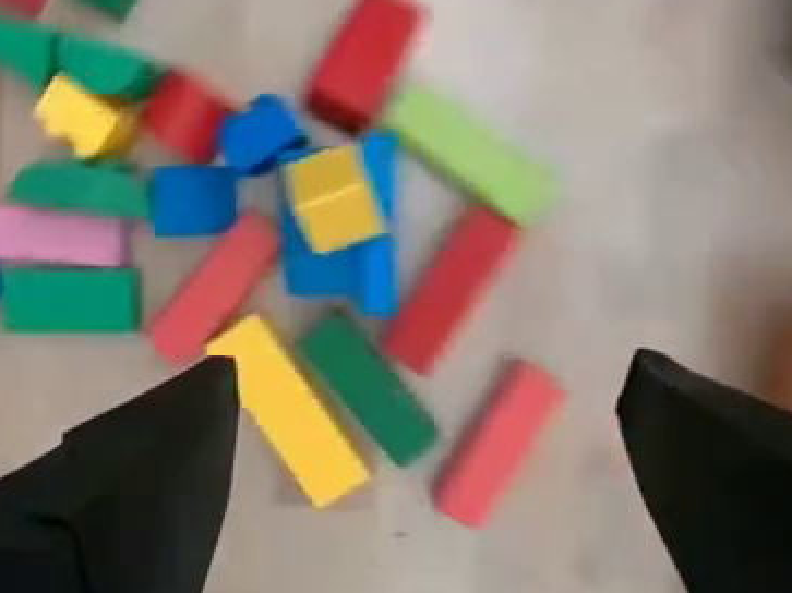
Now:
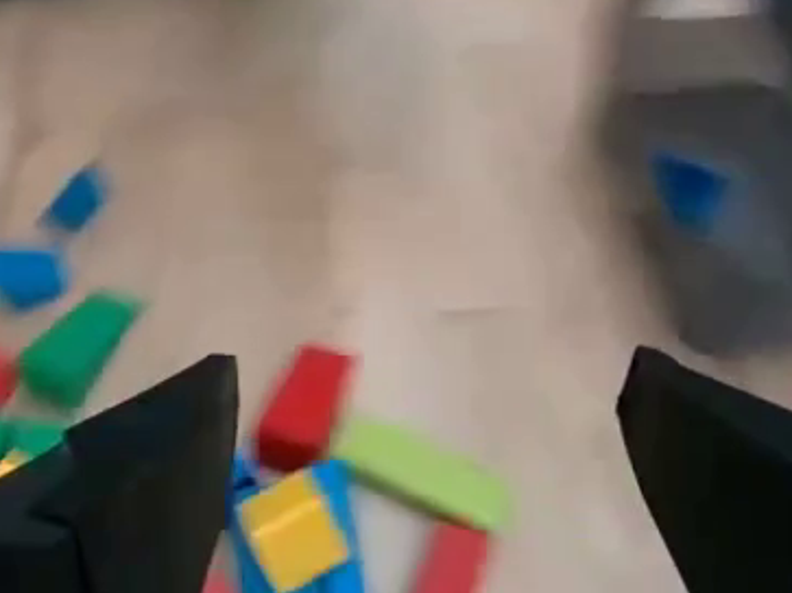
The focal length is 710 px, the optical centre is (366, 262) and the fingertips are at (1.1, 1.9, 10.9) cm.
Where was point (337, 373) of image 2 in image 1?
[402, 30]
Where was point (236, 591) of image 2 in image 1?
[275, 238]
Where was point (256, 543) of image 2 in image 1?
[299, 212]
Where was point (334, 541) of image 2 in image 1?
[372, 219]
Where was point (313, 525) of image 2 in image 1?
[354, 204]
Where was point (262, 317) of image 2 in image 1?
out of view
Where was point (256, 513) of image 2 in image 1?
[303, 180]
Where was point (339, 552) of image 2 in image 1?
[375, 228]
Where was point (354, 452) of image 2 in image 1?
[406, 124]
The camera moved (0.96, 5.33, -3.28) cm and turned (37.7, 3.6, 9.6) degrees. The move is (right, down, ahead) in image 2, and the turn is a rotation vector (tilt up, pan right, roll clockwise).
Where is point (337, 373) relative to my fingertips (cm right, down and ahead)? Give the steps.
Match in image 1: (402, 30)
Lens distortion: small
Corrected for the turn = (402, 30) rotated by (-37.7, -3.6, -9.6) degrees = (357, 514)
Disparity in y = 514 - 373 = 141 px
Pixels from centre = 514 - 262 = 252 px
Depth = (focal length * move down - pixels from centre * move ahead) / disparity = (710 * 5.33 - 252 * (-3.28)) / 141 = (3784.3 - (-826.56)) / 141 = 4610.86 / 141 = 32.7 cm
Right of the camera = (x - centre x) * depth / focal length = (337 - 366) * 32.7 / 710 = -1.3 cm
Down from the camera = (y - centre y) * depth / focal length = (373 - 262) * 32.7 / 710 = 5.1 cm
From the fingertips = (right, down, depth) - fingertips = (-1.3, 5.1, 32.7) - (1.1, 1.9, 10.9) = (-2.4, 3.2, 21.8) cm
Between the fingers? no
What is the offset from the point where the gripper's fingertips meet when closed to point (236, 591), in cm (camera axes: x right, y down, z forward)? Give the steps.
Match in image 1: (275, 238)
Lens distortion: small
Corrected for the turn = (275, 238) rotated by (-37.7, -3.6, -9.6) degrees = (244, 801)
Disparity in y = 801 - 591 = 210 px
Pixels from centre = 801 - 262 = 539 px
Depth = (focal length * move down - pixels from centre * move ahead) / disparity = (710 * 5.33 - 539 * (-3.28)) / 210 = (3784.3 - (-1767.92)) / 210 = 5552.22 / 210 = 26.4 cm
Right of the camera: about -4.9 cm
Down from the camera: about 12.4 cm
From the fingertips = (right, down, depth) - fingertips = (-4.9, 12.4, 26.4) - (1.1, 1.9, 10.9) = (-6.0, 10.5, 15.5) cm
Between the fingers? no
